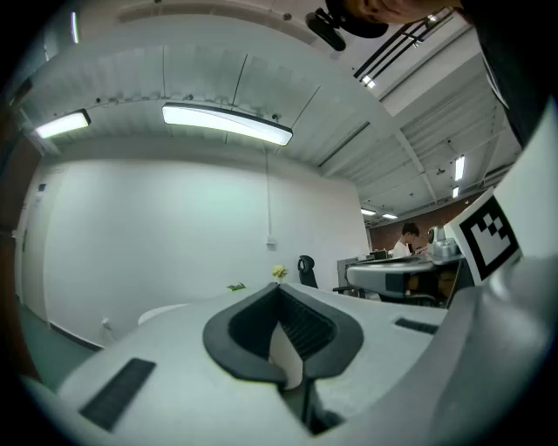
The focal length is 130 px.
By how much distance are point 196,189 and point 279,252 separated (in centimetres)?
110.0

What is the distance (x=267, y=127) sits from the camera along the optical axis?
102.1cm

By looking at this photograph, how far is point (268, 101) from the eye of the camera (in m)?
1.106

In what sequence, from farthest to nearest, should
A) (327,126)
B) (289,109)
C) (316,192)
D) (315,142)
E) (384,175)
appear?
1. (384,175)
2. (316,192)
3. (315,142)
4. (327,126)
5. (289,109)

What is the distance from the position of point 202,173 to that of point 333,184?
2051 millimetres

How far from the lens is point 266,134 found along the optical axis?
1090 mm

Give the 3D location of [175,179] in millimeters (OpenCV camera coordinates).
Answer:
(-1086, -449, 1149)

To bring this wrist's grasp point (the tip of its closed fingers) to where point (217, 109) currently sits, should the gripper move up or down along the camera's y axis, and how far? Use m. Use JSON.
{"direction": "up", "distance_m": 0.971}

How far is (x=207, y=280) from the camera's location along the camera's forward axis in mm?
1024

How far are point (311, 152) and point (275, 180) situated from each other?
78.6cm

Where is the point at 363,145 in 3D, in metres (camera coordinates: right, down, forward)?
(1.186, -1.062, 1.512)

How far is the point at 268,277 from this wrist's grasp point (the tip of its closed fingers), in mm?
1259

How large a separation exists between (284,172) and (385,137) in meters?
1.596

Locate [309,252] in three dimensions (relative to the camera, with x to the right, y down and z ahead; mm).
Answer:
(383, 377, 1555)

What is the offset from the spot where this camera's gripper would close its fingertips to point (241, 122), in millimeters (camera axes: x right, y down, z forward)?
(-319, -897, 834)

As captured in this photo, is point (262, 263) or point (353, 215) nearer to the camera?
point (262, 263)

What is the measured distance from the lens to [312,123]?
1.375 meters

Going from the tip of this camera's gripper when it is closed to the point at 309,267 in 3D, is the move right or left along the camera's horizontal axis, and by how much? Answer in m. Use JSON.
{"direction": "right", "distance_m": 0.303}

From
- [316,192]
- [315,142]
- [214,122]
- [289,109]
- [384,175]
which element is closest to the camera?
[214,122]

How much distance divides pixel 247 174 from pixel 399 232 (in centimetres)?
568.6

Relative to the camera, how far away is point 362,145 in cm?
151.7

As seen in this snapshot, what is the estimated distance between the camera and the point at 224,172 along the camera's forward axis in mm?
1411

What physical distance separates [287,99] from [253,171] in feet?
2.998

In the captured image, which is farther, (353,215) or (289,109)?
(353,215)

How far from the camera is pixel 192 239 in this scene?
1.072 m

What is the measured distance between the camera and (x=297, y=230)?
1.578 meters

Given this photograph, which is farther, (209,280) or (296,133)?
(296,133)
